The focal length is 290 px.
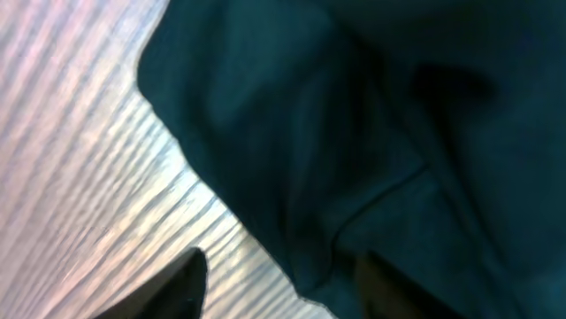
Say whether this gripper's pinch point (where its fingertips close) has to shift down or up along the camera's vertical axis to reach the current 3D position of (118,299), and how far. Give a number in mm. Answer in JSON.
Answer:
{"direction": "down", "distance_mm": 42}

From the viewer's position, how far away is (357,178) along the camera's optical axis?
0.126 m

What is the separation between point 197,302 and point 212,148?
66 mm

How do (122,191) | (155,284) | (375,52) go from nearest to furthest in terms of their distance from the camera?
1. (155,284)
2. (375,52)
3. (122,191)

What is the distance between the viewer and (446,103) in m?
0.116

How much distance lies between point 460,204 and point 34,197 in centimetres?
20.6

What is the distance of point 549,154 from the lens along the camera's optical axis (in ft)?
0.376

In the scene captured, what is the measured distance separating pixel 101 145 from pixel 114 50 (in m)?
0.045

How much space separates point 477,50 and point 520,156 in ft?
0.153

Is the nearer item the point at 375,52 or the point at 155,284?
the point at 155,284

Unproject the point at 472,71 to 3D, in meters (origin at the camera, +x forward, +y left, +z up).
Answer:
(0.112, -0.076, 0.034)

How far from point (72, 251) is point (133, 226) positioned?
0.133 feet

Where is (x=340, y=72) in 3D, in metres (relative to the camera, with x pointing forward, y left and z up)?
(0.118, -0.024, 0.035)

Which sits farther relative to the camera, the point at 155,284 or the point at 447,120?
the point at 447,120

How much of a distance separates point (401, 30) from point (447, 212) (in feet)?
0.259

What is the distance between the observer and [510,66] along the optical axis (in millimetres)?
110

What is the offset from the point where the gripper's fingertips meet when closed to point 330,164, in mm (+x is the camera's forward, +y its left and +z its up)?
(31, -22, 32)

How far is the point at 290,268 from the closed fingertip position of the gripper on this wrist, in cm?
4.9

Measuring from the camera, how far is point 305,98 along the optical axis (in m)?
0.122

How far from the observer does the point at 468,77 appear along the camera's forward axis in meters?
0.113

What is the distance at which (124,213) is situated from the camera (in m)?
0.143

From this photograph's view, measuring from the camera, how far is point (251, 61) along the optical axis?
121mm

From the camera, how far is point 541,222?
0.119 m

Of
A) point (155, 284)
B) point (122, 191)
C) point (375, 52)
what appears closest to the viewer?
point (155, 284)

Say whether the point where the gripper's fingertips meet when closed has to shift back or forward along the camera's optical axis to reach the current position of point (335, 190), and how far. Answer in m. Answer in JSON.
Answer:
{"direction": "forward", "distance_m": 0.033}

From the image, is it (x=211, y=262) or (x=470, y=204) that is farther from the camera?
(x=211, y=262)

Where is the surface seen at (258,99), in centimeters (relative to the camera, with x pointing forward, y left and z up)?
(12.4, 0.9, 2.5)
